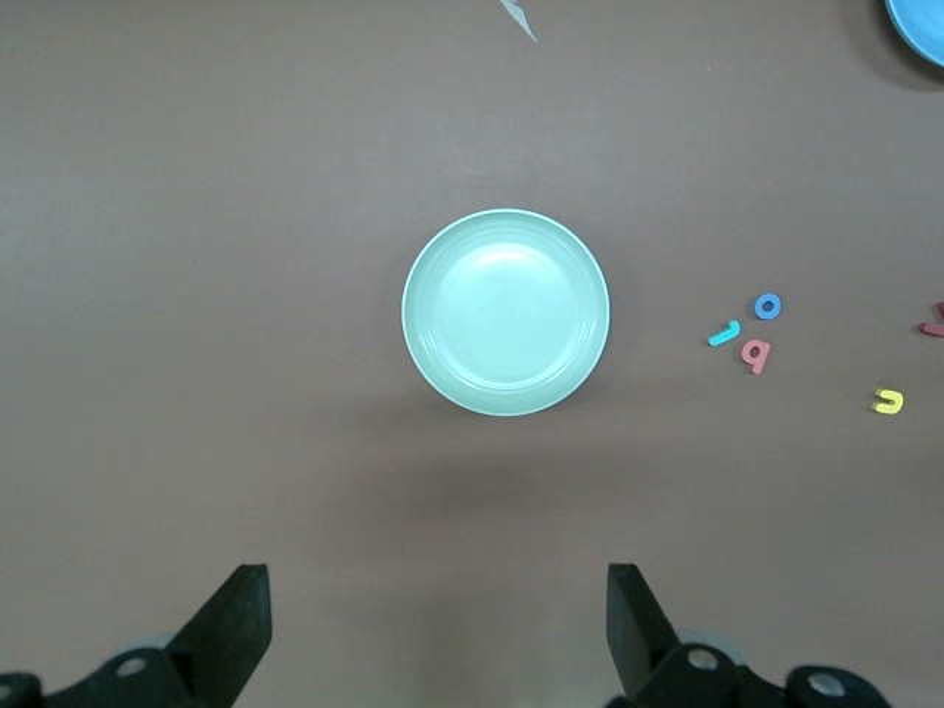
- Figure out the three-component gripper-frame offset to the green plate @ x=506, y=301. Report lengths in millimeters. Leave out the unit. Count right and down and forward as positive.
= +39, -85, +407
